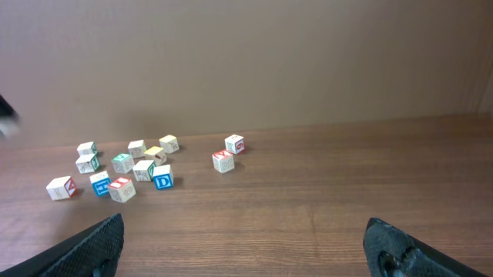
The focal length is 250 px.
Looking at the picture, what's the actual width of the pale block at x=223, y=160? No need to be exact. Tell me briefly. Looks like 4 cm.
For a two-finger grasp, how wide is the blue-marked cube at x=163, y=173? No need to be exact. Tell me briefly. Looks like 3 cm.
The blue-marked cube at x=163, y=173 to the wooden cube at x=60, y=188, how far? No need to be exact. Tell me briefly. 19 cm or so.
